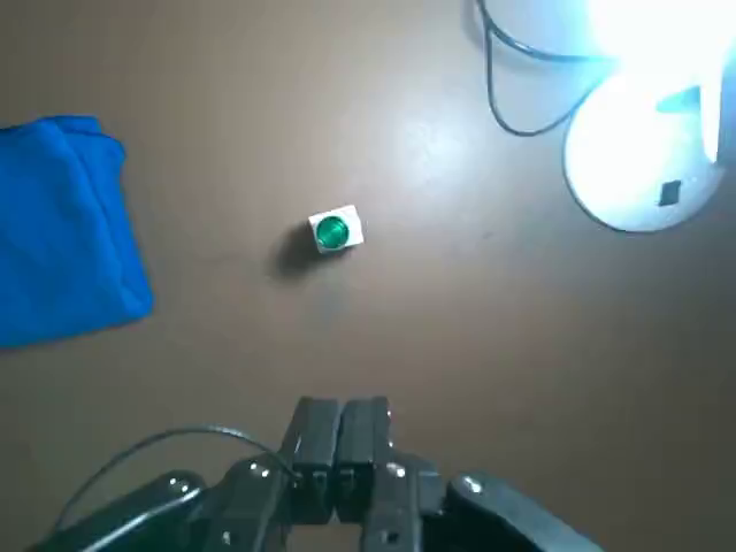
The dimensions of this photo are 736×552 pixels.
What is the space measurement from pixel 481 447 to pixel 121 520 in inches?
15.89

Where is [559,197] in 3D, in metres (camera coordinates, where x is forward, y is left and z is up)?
(0.391, -0.166, 0.074)

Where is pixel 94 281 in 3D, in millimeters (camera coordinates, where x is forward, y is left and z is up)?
(374, 234, 0)

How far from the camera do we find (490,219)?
0.39 metres

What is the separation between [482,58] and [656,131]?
6.14 inches

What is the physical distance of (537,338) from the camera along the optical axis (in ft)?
1.36

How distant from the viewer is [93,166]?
0.36 m

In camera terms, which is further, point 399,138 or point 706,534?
point 706,534

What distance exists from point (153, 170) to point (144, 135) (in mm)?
30

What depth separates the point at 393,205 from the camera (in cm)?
39.2

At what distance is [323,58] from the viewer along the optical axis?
1.208ft

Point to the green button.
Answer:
[331,230]

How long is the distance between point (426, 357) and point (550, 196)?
183 mm

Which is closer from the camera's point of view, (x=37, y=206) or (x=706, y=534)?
(x=37, y=206)

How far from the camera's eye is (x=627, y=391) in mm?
426

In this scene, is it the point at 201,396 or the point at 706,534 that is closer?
the point at 201,396

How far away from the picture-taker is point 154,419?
1.412ft

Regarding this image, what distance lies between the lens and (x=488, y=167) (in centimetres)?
38.6
